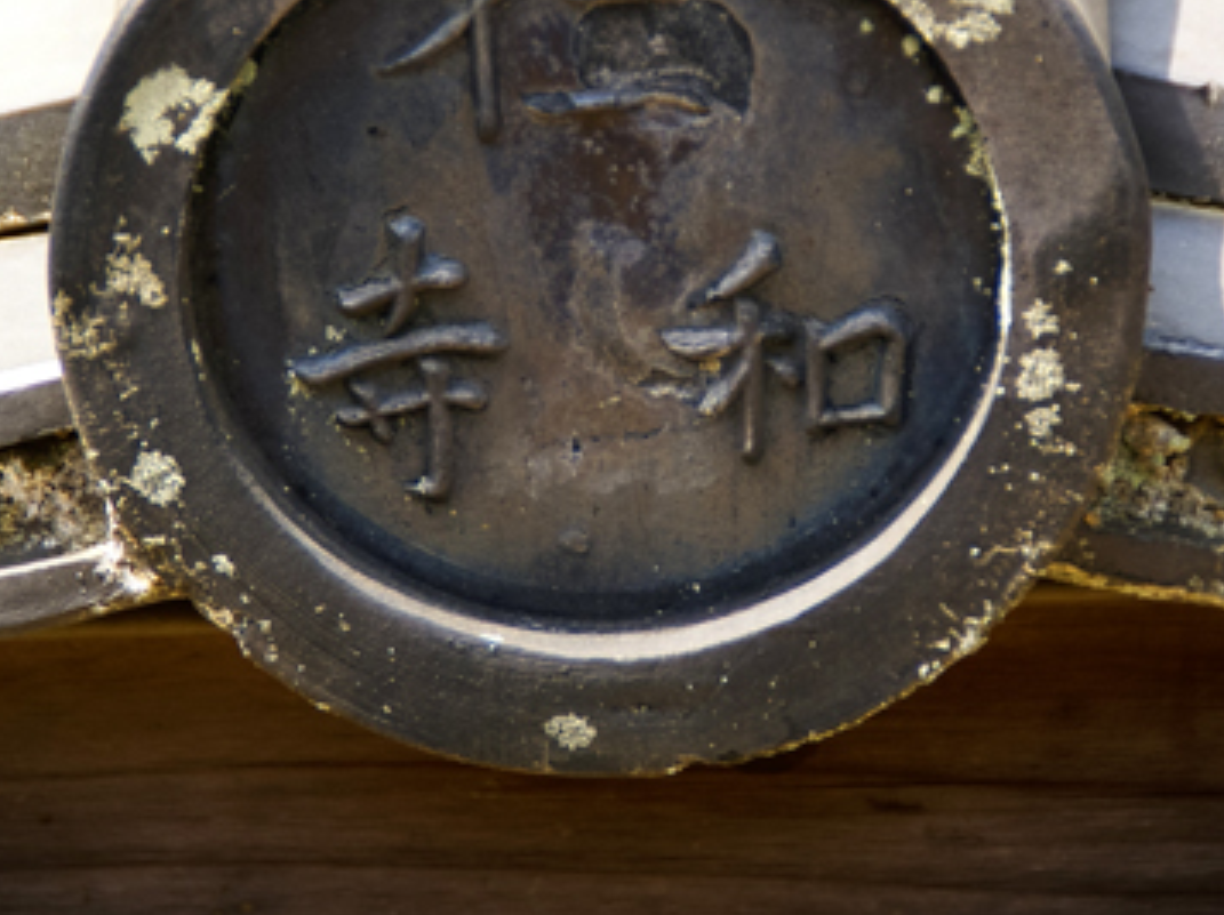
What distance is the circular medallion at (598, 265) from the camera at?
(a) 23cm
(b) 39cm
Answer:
(b) 39cm
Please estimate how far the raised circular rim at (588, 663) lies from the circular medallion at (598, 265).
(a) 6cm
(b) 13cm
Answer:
(a) 6cm
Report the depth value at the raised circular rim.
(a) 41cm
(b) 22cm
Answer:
(a) 41cm
